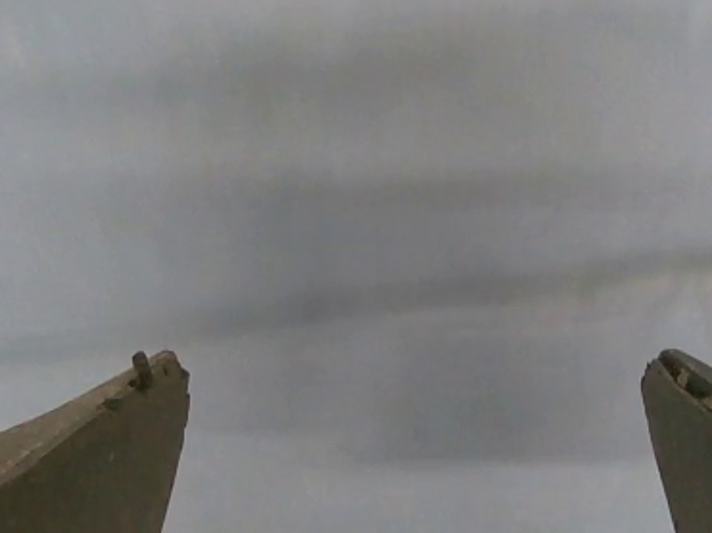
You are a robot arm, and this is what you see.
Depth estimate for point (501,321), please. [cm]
23.6 cm

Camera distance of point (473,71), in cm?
21.8 cm

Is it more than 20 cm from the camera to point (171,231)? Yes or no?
Yes

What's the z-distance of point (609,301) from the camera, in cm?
22.7 cm

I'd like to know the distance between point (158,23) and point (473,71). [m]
0.098 m

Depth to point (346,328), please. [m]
0.247 m

